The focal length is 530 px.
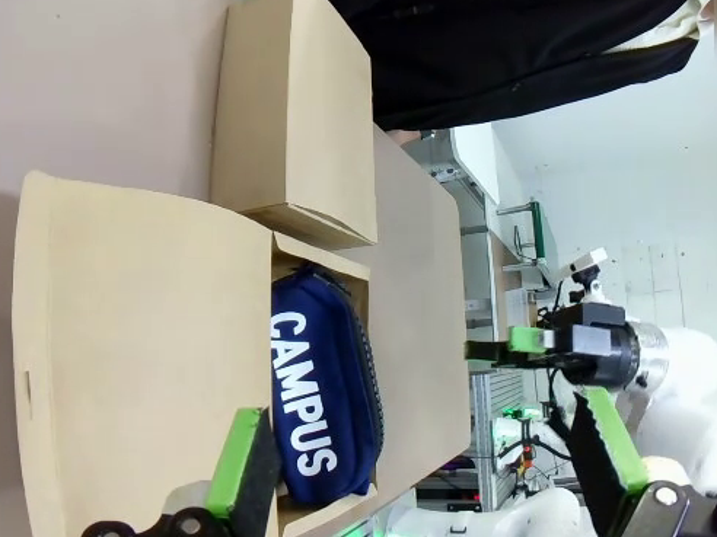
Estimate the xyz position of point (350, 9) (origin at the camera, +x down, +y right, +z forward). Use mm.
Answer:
(-364, -16, 683)

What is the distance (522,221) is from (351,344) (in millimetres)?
1825

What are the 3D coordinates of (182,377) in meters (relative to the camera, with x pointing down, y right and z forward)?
(0.067, -0.110, 0.312)

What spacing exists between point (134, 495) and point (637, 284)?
141.21 inches

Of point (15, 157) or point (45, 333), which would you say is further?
point (15, 157)

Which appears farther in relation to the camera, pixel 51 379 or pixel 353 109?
pixel 353 109

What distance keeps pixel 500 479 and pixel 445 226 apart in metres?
1.358

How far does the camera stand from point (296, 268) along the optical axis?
0.478 m

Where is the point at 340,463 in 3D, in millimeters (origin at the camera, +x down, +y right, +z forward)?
(177, -18, 459)

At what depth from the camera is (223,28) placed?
502 millimetres

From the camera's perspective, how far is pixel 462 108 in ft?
2.697

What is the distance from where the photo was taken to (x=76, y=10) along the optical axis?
1.112 feet

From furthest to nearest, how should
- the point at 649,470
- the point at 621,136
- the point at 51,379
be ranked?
the point at 621,136 > the point at 51,379 > the point at 649,470

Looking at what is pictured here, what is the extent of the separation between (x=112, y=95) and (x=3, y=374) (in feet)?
0.747

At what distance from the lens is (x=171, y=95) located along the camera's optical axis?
0.434m

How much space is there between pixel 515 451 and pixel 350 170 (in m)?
1.971

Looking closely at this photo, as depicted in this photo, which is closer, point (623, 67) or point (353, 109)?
point (353, 109)

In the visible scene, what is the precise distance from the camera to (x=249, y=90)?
462 mm

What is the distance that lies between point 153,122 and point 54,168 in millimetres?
111

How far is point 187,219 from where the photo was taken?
0.328 meters

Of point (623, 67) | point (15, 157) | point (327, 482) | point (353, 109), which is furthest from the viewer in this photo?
point (623, 67)

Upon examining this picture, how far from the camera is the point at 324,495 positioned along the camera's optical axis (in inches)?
17.74

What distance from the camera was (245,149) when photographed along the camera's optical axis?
17.83 inches
